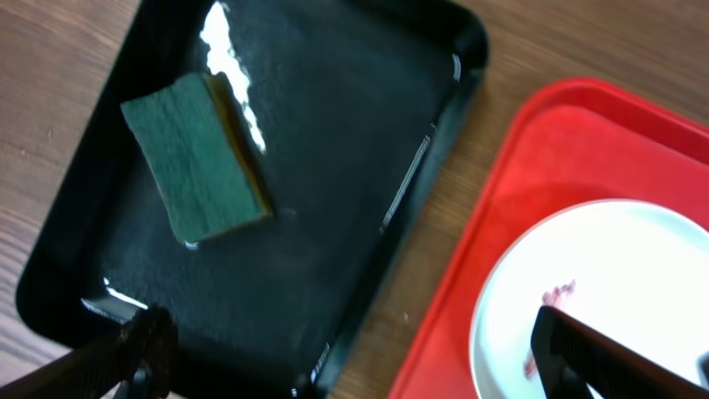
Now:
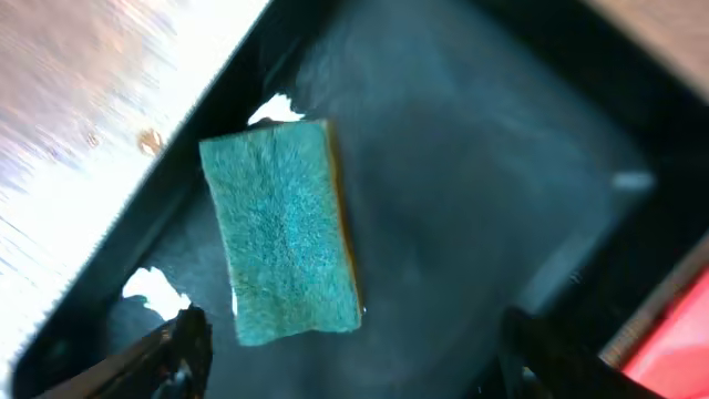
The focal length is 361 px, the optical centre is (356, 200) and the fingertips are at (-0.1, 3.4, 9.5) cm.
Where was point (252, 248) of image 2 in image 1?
[172, 172]
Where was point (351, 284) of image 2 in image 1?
[249, 183]
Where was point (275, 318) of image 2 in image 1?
[199, 218]
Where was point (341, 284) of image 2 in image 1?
[241, 184]
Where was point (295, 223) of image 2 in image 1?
[201, 149]
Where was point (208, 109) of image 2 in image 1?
[119, 79]
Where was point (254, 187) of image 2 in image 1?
[166, 130]
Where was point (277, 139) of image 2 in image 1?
[175, 93]
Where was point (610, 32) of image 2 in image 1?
out of view
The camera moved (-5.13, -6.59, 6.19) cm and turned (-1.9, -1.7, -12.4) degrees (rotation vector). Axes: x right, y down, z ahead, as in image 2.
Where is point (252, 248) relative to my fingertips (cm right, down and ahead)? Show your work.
Match in image 1: (172, 172)
Lens distortion: small
Without the rotation = (172, 172) rotated by (1.9, 1.7, 12.4) degrees = (196, 123)
Parallax in y = 123 − 248 = -125 px
Pixels from centre = 123 − 200 = -77 px
Depth = (focal length × move down − pixels from centre × move ahead) ÷ parallax = (361 × (-6.59) − (-77) × 6.19) ÷ (-125) = (-2378.99 − (-476.63)) ÷ (-125) = -1902.36 ÷ (-125) = 15.2 cm
Right of the camera = (x − centre x) × depth ÷ focal length = (252 − 356) × 15.2 ÷ 361 = -4.4 cm
Down from the camera = (y − centre y) × depth ÷ focal length = (248 − 200) × 15.2 ÷ 361 = 2.0 cm
From the fingertips = (right, down, depth) − fingertips = (-4.4, 2.0, 15.2) − (-0.1, 3.4, 9.5) = (-4.3, -1.4, 5.7) cm
Is that point where the fingertips would close? no
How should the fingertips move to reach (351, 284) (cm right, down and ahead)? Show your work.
Match in image 1: (249, 183)
Lens distortion: small
Without the rotation = (249, 183) rotated by (1.9, 1.7, 12.4) degrees = (268, 150)
Parallax in y = 150 − 284 = -134 px
Pixels from centre = 150 − 200 = -50 px
Depth = (focal length × move down − pixels from centre × move ahead) ÷ parallax = (361 × (-6.59) − (-50) × 6.19) ÷ (-134) = (-2378.99 − (-309.5)) ÷ (-134) = -2069.49 ÷ (-134) = 15.4 cm
Right of the camera = (x − centre x) × depth ÷ focal length = (351 − 356) × 15.4 ÷ 361 = -0.2 cm
Down from the camera = (y − centre y) × depth ÷ focal length = (284 − 200) × 15.4 ÷ 361 = 3.6 cm
From the fingertips = (right, down, depth) − fingertips = (-0.2, 3.6, 15.4) − (-0.1, 3.4, 9.5) = (-0.1, 0.2, 5.9) cm
Is that point where the fingertips would close? no
